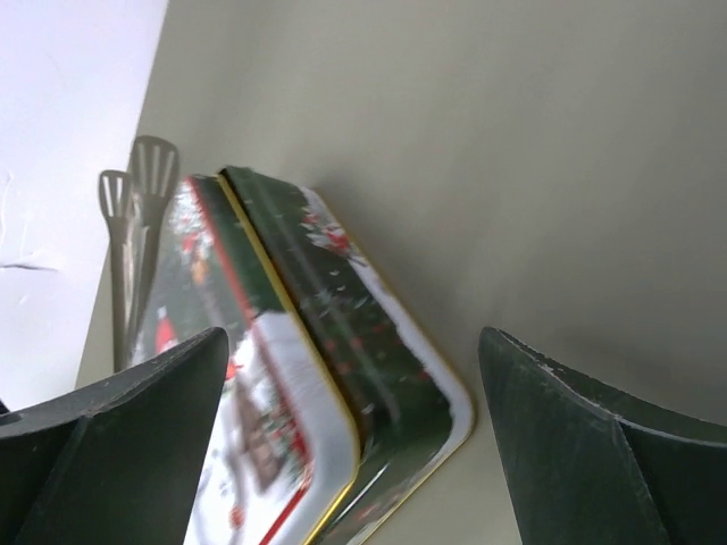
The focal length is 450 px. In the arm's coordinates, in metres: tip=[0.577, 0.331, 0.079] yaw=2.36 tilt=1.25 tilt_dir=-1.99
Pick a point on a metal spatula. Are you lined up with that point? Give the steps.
Metal spatula: at (115, 182)
Spot straight below the gripper: (432, 343)
Offset right in the picture ≈ -0.403 m
Offset up in the picture ≈ 0.192 m
Picture right, in the arm's axes = (cos(yaw), sin(yaw)) = (cos(2.36), sin(2.36)) = (-0.710, 0.704)
Picture up, in the arm's axes = (-sin(yaw), cos(yaw)) = (-0.704, -0.710)
Move = offset right × picture right + offset up × picture up = -0.403 × (-0.710, 0.704) + 0.192 × (-0.704, -0.710) = (0.151, -0.420) m
Goal = tip + move = (0.577, 0.331) + (0.151, -0.420) = (0.728, -0.089) m
Length of the move = √(0.151² + (-0.420)²) = 0.446 m
Lined up (within 0.02 m)? 0.446 ≥ 0.02, so no
